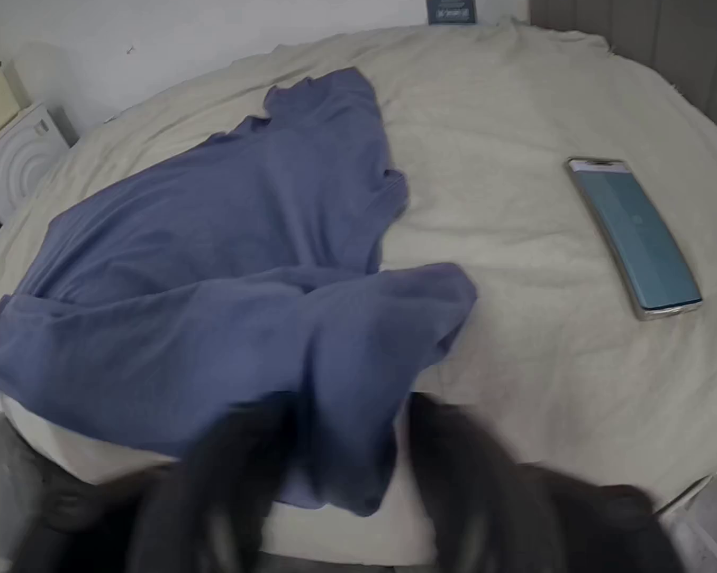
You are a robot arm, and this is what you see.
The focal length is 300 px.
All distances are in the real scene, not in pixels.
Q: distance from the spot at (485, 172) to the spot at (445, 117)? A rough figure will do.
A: Approx. 11 cm.
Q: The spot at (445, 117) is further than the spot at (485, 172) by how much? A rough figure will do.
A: Approx. 6 cm.
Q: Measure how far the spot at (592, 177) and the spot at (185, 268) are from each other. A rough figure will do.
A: Approx. 35 cm.
